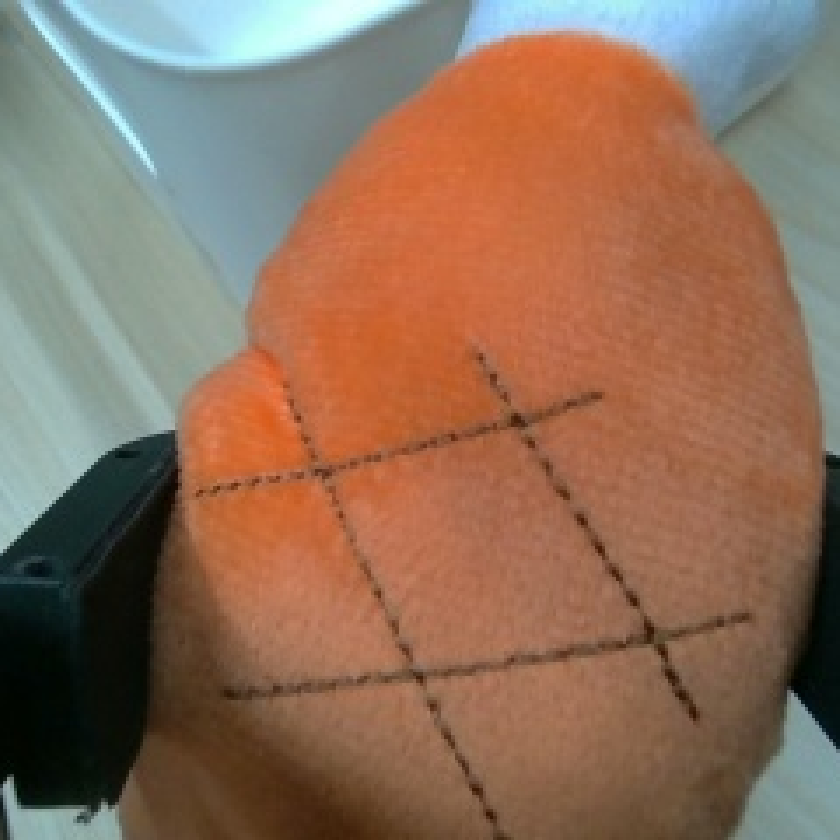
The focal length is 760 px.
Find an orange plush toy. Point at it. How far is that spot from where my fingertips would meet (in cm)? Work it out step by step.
Where the fingertips would meet: at (450, 478), depth: about 11.2 cm
Orange plush toy: at (488, 586), depth: about 6.2 cm
Ahead = object depth - fingertip depth = 6.2 - 11.2 = -5.0 cm
Right of the fingertips: about -0.1 cm
Down from the fingertips: about 0.5 cm
Straight-line distance = sqrt(ahead^2 + right^2 + down^2) = sqrt((-5.0)^2 + (-0.1)^2 + 0.5^2) = 5.0 cm
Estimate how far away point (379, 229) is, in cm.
7.1
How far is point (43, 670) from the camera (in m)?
0.063
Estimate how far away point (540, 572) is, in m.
0.062
